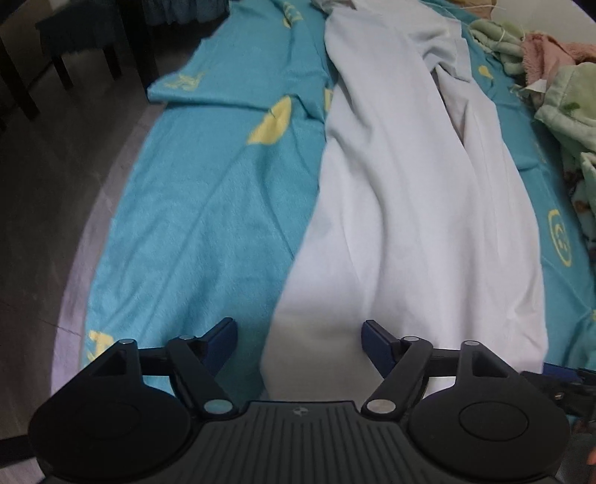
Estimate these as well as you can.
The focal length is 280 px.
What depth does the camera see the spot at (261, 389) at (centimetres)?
Approx. 14.6 cm.
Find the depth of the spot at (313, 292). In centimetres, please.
Approx. 15.2 cm.
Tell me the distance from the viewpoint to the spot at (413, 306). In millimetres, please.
Approx. 146 mm.
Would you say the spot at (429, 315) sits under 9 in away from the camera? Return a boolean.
True
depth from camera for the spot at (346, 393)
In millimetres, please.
Approx. 139 mm.
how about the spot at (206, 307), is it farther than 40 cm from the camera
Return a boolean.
False
